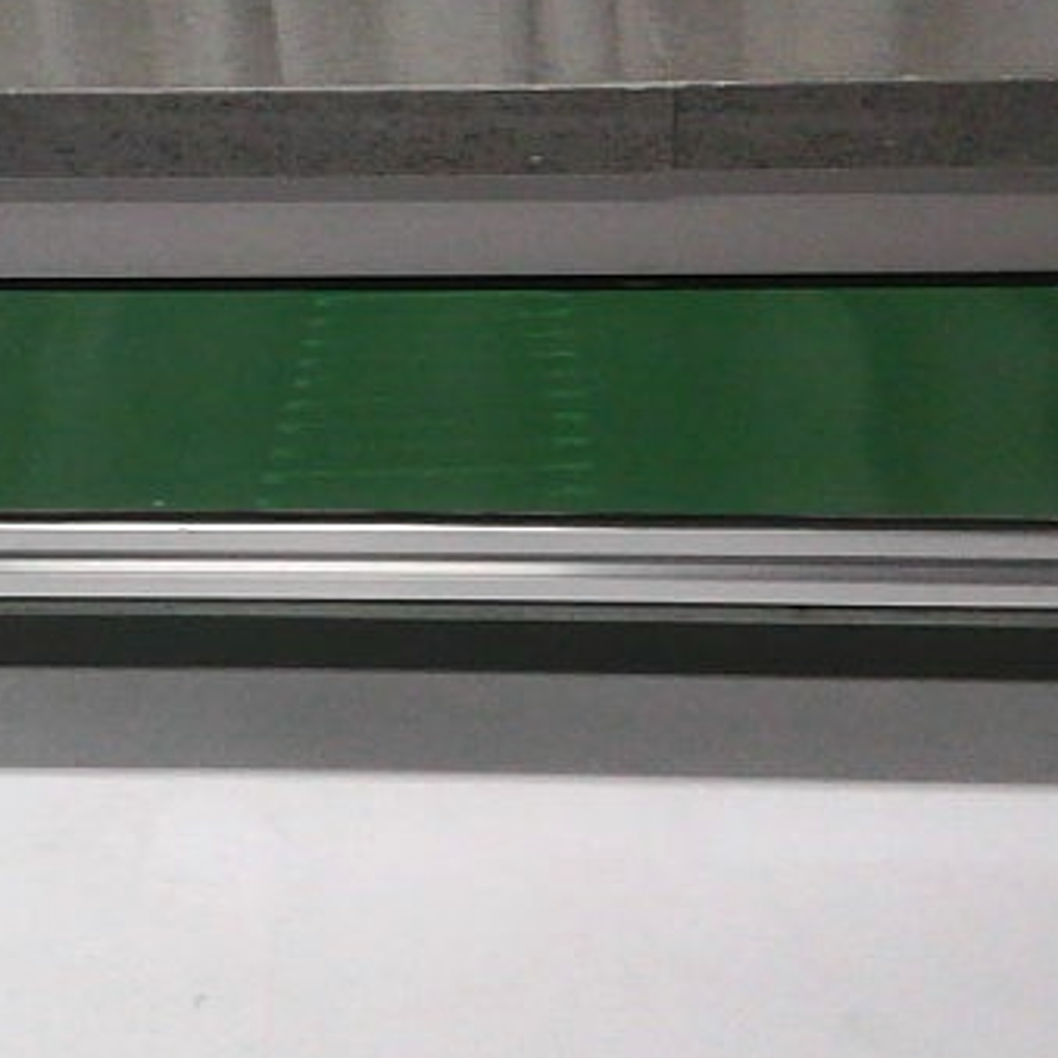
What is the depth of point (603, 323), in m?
0.461
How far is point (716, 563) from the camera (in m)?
0.359
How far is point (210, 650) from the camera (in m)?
0.427
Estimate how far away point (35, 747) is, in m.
0.387
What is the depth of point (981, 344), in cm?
43.7
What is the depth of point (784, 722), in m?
0.393
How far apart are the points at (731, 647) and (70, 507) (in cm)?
18.4
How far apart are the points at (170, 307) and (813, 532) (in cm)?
22.0
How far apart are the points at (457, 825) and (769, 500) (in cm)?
10.5
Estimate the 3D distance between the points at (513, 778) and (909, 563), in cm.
10.8
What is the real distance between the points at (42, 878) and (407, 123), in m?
0.393
